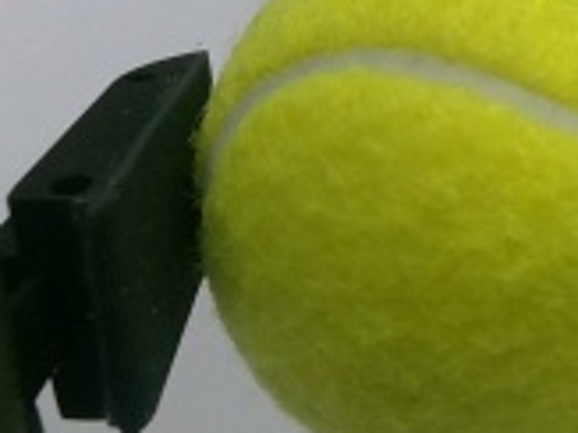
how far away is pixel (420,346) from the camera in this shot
0.078 m
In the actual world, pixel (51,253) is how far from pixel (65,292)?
0.004 m
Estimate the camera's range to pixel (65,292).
0.082 m
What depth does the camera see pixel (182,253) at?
0.100 m
